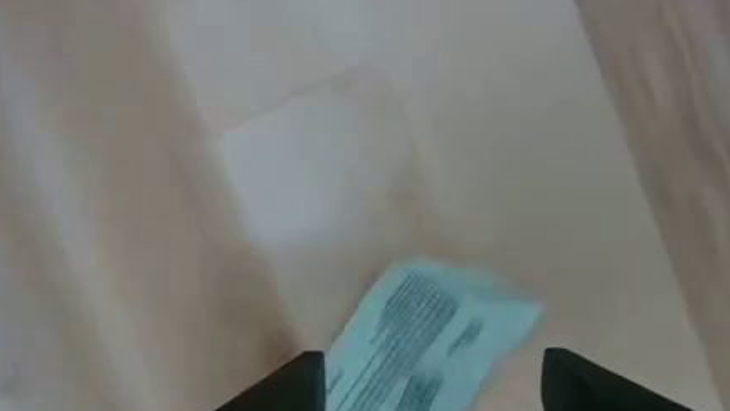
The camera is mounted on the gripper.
Query: What lateral and vertical jog brings the TCP onto the line toward the green packet at (x=439, y=319) (cm)? Leave out the unit. Use signs: + is right and up.
Result: 0.1, 0.5
Query: How far does the arm still need to advance before the fingertips are even with the green packet at (x=439, y=319) (cm)? Leave out the unit.
Result: 1.6
